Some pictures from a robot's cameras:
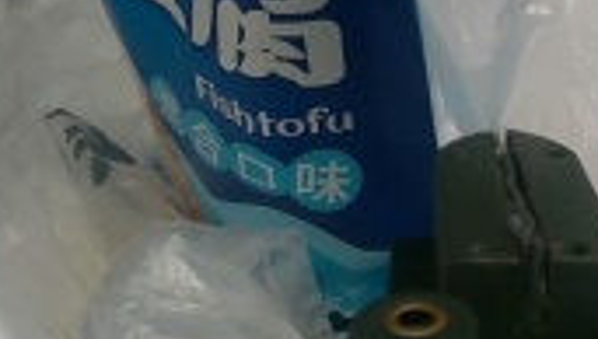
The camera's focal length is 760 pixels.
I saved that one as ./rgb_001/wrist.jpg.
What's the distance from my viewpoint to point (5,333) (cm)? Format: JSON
{"answer_cm": 27.8}
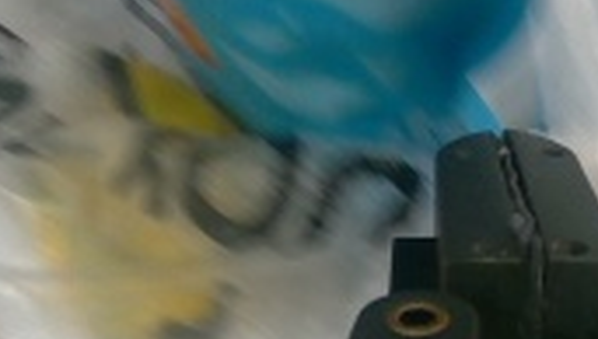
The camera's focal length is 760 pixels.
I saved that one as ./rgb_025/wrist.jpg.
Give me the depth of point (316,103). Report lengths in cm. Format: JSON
{"answer_cm": 13.7}
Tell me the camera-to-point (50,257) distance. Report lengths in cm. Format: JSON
{"answer_cm": 19.9}
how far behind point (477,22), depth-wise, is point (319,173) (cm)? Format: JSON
{"answer_cm": 5.6}
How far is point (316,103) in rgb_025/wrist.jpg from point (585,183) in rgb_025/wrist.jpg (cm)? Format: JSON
{"answer_cm": 5.9}
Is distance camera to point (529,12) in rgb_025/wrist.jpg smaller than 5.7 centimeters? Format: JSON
{"answer": false}
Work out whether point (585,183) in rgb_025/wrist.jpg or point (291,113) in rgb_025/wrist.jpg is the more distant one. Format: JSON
{"answer": "point (291,113) in rgb_025/wrist.jpg"}
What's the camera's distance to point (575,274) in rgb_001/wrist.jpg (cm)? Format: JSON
{"answer_cm": 7.4}
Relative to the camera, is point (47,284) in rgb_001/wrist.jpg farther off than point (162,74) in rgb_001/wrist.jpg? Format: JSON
{"answer": true}
